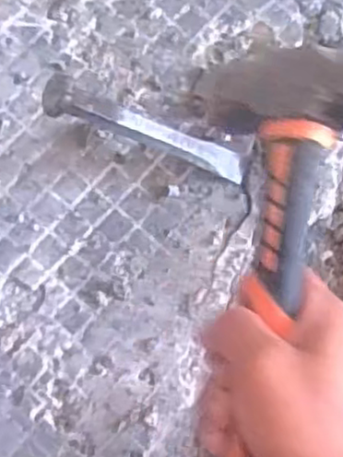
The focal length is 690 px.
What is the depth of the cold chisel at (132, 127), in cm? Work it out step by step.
Endpoints: (43, 89), (243, 178)
Real size ≈ 14.3 cm
Apparent size = √((243 - 43)² + (178 - 89)²) = 219 px
Depth = focal length · real size / apparent size = 690 · 14.3 / 219 = 45.1 cm
